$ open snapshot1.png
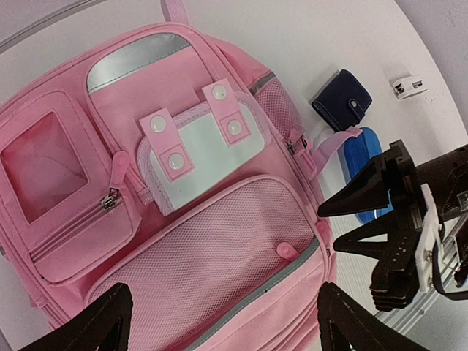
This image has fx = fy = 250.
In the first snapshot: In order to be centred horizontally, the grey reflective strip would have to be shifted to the right.
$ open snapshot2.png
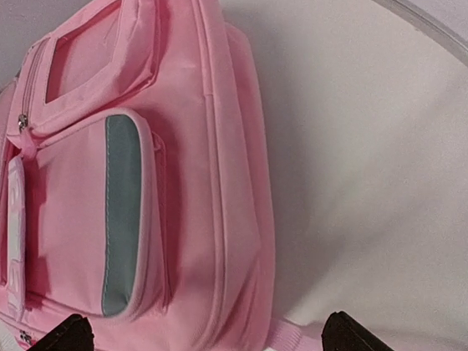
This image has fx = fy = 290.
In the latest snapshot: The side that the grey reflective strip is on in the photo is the left.
